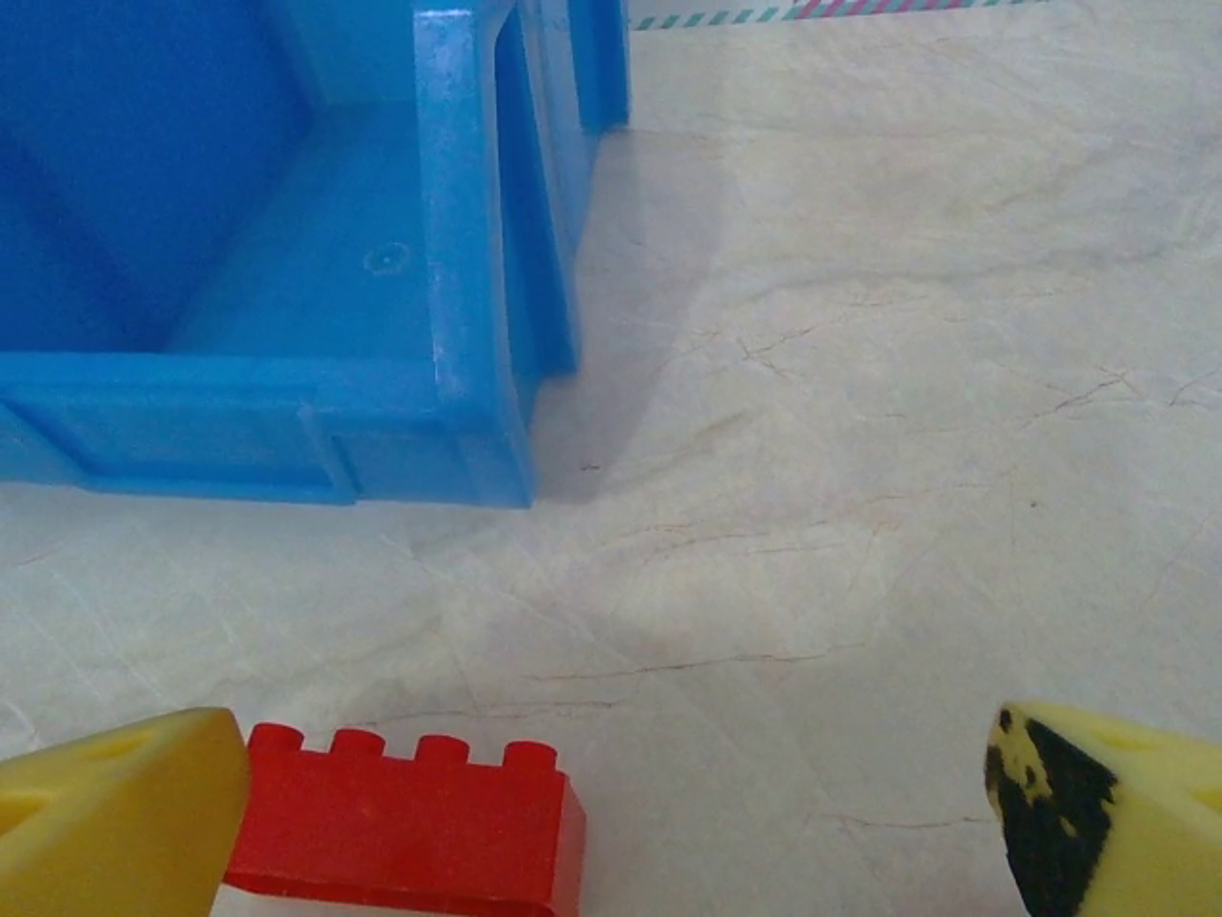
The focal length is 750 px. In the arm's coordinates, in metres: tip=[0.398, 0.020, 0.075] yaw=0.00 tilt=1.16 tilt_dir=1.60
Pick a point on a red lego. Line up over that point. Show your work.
Red lego: pixel (434, 831)
Going straight down, the gripper lands at: (640, 860)
Offset right in the image: about -0.031 m
Offset up in the image: about -0.002 m
Image right, in the arm's axes = (cos(yaw), sin(yaw)) = (cos(0.00), sin(0.00)) = (1.000, 0.000)
Image up, in the arm's axes = (-sin(yaw), cos(yaw)) = (0.000, 1.000)
Move = offset right * image right + offset up * image up = -0.031 * (1.000, 0.000) + (-0.002) * (0.000, 1.000) = (-0.031, -0.002) m
Goal = tip + move = (0.398, 0.020) + (-0.031, -0.002) = (0.367, 0.018) m
Distance to move = sqrt((-0.031)^2 + (-0.002)^2) = 0.031 m
Lined up already (within 0.02 m)? 0.031 >= 0.02, so no
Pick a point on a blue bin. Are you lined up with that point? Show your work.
Blue bin: pixel (291, 218)
Going straight down, the gripper lands at: (640, 860)
Offset right in the image: about -0.123 m
Offset up in the image: about 0.217 m
Image right, in the arm's axes = (cos(yaw), sin(yaw)) = (cos(0.00), sin(0.00)) = (1.000, 0.000)
Image up, in the arm's axes = (-sin(yaw), cos(yaw)) = (0.000, 1.000)
Move = offset right * image right + offset up * image up = -0.123 * (1.000, 0.000) + 0.217 * (0.000, 1.000) = (-0.123, 0.217) m
Goal = tip + move = (0.398, 0.020) + (-0.123, 0.217) = (0.275, 0.237) m
Distance to move = sqrt((-0.123)^2 + 0.217^2) = 0.249 m
Lined up (within 0.02 m)? 0.249 >= 0.02, so no
